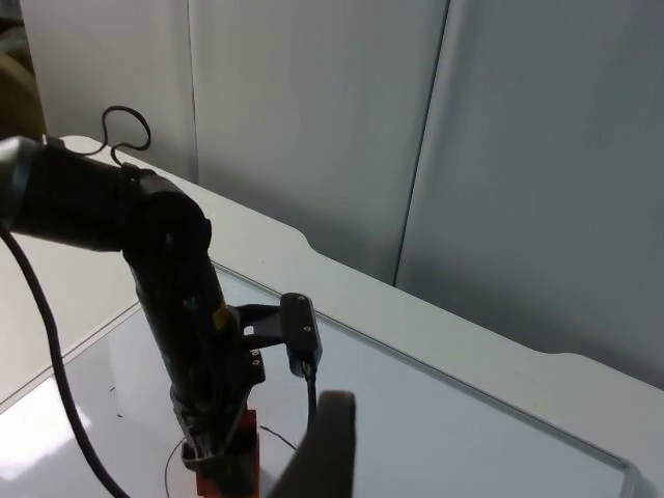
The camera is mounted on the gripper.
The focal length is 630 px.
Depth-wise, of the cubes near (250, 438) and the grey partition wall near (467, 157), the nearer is the cubes.
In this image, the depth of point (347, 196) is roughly 921 millimeters.
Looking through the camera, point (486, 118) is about 739 millimeters away.
